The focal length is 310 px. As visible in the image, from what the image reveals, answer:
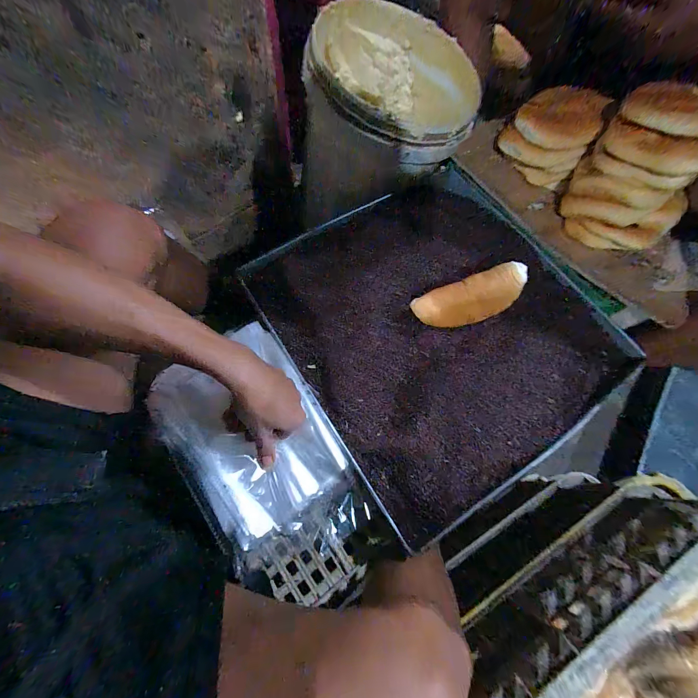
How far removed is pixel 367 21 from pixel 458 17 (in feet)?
0.493

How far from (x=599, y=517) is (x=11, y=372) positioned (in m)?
0.648

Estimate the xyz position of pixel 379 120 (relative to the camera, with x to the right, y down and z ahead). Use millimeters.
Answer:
(46, -345, 463)

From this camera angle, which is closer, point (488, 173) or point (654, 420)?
point (488, 173)

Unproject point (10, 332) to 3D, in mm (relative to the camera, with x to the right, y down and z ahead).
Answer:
(-301, -14, 273)

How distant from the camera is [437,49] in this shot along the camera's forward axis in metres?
0.587

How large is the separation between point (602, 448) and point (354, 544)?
61.7 centimetres

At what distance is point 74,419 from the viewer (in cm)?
31.8

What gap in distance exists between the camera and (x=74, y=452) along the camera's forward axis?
0.318 meters

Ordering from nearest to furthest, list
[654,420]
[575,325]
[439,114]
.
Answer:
1. [575,325]
2. [654,420]
3. [439,114]

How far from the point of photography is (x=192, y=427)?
1.201 feet

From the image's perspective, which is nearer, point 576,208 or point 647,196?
point 647,196

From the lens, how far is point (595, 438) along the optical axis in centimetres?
69.0

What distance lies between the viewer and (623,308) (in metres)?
0.479

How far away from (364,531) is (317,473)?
0.363 ft

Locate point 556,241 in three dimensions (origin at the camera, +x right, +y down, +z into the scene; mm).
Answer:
(346, -179, 511)

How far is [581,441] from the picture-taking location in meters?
0.701

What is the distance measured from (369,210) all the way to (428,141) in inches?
6.27

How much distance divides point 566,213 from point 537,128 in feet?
0.472

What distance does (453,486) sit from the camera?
0.391 metres

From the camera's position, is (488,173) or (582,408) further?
(488,173)

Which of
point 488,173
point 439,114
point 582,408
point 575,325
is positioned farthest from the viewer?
point 439,114

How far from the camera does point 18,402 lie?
291 mm
